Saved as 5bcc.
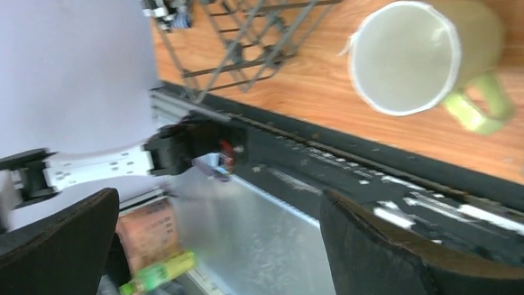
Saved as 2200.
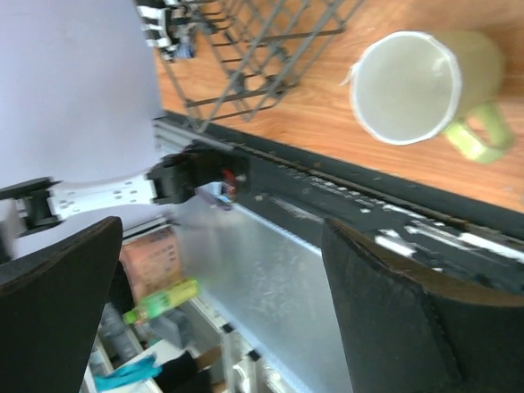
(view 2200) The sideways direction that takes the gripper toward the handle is right.
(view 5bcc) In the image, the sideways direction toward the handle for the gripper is right.
